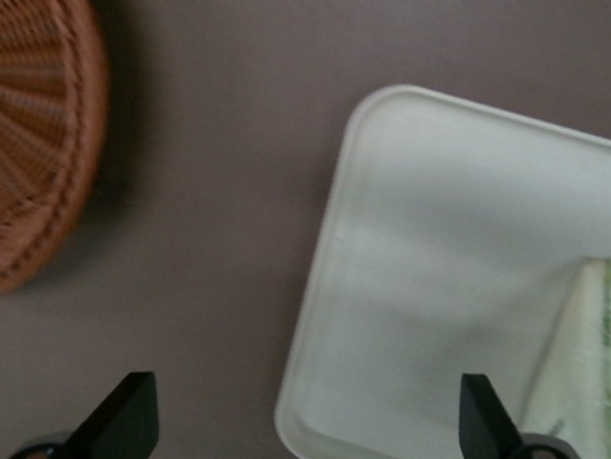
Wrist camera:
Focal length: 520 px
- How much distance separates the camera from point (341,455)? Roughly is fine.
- about 37cm
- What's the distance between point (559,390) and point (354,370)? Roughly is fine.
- about 13cm
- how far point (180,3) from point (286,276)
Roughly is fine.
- about 18cm
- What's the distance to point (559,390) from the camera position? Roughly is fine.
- about 30cm
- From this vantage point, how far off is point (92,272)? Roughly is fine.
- about 38cm
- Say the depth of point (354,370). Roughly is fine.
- about 35cm
